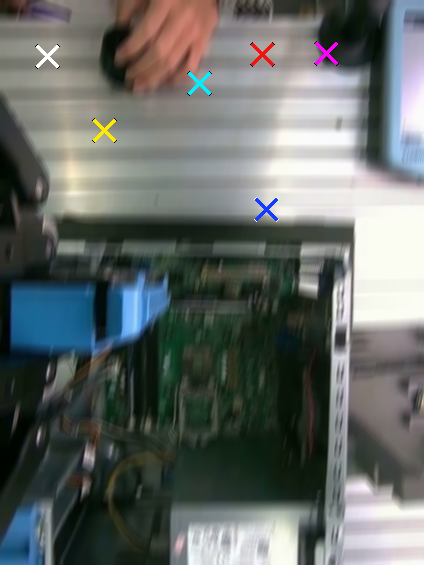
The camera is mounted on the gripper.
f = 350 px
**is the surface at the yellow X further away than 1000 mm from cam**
nope

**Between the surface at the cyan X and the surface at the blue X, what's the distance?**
roughly 187 mm

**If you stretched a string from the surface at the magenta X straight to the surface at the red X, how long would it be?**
roughly 86 mm

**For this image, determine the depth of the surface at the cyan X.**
roughly 460 mm

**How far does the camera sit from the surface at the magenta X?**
roughly 462 mm

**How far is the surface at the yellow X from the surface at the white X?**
roughly 119 mm

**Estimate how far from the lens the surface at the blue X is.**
roughly 469 mm

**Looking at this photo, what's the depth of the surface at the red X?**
roughly 462 mm

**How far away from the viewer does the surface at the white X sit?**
roughly 450 mm

